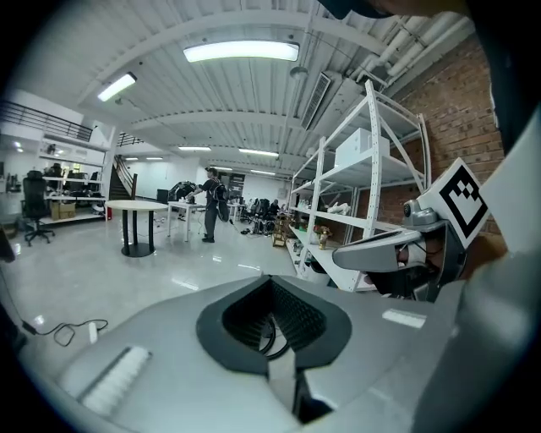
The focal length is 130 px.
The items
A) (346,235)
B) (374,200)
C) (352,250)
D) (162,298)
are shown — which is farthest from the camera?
(346,235)

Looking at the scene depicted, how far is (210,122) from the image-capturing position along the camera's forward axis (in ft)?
8.826

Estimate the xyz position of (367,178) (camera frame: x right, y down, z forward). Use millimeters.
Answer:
(921, -350, 1019)

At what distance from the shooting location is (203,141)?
383.1 cm

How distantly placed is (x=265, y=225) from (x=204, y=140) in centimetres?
363.8

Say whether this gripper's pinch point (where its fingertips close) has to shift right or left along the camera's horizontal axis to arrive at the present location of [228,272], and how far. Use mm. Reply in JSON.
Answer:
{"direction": "left", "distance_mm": 580}

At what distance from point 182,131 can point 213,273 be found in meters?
4.120

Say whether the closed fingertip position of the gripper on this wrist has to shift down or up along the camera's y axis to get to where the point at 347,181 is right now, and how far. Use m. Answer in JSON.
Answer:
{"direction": "up", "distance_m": 0.441}

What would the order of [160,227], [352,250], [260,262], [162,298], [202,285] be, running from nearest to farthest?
[352,250] → [162,298] → [202,285] → [260,262] → [160,227]

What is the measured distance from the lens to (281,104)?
1.954 m

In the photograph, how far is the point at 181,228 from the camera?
9.996ft

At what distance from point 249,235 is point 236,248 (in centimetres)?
115.5

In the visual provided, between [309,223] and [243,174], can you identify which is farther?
[243,174]

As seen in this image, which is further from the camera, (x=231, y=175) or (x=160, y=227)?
(x=231, y=175)

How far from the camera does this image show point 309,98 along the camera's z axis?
1.676 metres

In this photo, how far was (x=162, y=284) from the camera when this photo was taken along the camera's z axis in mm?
1048

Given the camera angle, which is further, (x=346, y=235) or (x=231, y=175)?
(x=231, y=175)

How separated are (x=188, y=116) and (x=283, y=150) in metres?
3.006

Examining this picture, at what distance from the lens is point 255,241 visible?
10.763 ft

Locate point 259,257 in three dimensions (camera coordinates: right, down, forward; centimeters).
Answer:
(-20.6, 80.8, 234.6)

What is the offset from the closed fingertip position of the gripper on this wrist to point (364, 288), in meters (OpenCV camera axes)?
(0.602, 0.424, 0.536)

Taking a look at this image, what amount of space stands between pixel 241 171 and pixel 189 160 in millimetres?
2270

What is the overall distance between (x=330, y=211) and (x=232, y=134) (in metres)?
3.608

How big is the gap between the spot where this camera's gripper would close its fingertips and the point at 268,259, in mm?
2343

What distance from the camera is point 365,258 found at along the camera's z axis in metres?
0.118

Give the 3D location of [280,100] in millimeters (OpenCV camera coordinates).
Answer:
(184, -2060, 1840)

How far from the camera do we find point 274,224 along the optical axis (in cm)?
439.2
